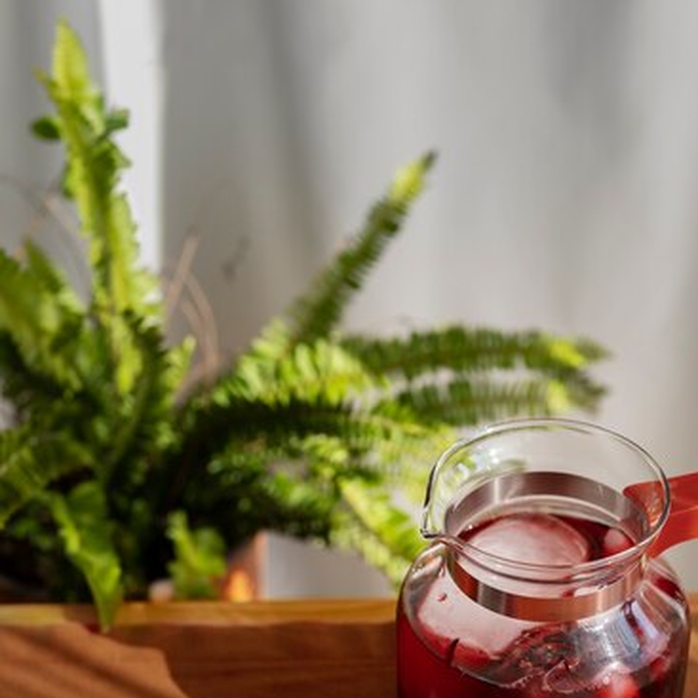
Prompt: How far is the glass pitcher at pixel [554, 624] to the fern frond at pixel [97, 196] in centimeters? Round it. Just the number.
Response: 51

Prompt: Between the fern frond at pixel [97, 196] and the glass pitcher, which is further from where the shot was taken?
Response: fern frond

